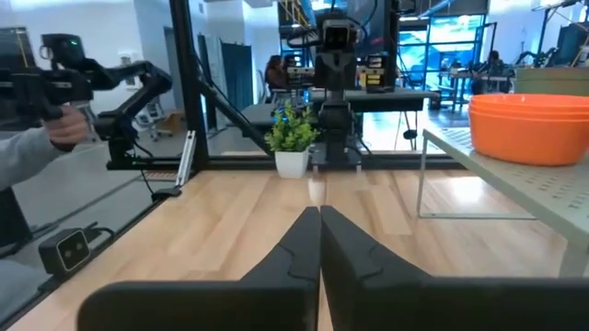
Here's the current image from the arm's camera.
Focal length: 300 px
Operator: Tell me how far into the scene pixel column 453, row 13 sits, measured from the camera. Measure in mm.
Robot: 3910 millimeters
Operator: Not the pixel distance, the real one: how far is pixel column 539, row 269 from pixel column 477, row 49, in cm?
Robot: 455 centimeters
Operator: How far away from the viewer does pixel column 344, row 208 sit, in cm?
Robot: 56 centimeters
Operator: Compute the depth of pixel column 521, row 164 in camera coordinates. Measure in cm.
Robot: 30 centimeters
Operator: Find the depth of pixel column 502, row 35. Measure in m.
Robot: 3.83 meters
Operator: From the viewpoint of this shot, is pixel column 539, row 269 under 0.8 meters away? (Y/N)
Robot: Y
